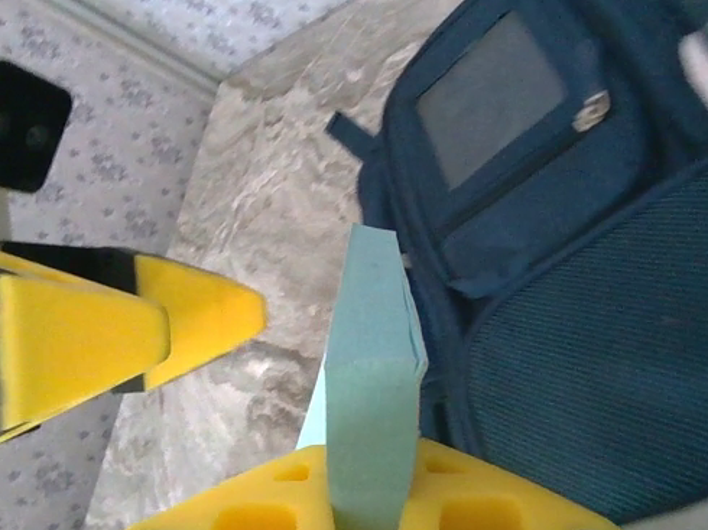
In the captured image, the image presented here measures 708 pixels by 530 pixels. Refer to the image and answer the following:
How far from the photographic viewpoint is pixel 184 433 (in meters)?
0.567

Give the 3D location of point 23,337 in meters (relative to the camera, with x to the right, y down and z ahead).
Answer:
(-0.074, 0.016, 0.127)

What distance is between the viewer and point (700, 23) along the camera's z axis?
0.720ft

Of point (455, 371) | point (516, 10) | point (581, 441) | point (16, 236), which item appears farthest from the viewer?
point (16, 236)

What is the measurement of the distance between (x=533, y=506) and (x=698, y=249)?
156mm

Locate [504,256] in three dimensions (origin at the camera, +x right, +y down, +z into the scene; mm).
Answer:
(69, -4, 257)

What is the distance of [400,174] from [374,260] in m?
0.239

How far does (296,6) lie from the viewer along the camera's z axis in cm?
65.1

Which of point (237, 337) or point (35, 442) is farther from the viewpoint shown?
point (35, 442)

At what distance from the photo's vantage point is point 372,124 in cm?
49.4

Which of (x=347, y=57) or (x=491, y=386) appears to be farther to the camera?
(x=347, y=57)

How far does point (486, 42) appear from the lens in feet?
1.048

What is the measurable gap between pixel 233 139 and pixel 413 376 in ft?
2.265

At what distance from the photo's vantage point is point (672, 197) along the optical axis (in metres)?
0.201

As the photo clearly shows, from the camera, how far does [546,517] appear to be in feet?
0.217

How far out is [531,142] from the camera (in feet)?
0.883

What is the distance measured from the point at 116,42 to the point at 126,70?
37 millimetres

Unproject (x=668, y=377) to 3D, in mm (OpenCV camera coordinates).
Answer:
(102, 37, 182)

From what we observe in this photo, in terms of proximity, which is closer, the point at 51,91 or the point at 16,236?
the point at 51,91

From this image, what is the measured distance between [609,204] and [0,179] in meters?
0.226

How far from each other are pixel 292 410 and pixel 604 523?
1.314ft

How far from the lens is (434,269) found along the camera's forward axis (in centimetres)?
29.2

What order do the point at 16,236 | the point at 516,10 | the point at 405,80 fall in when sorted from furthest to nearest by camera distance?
1. the point at 16,236
2. the point at 405,80
3. the point at 516,10
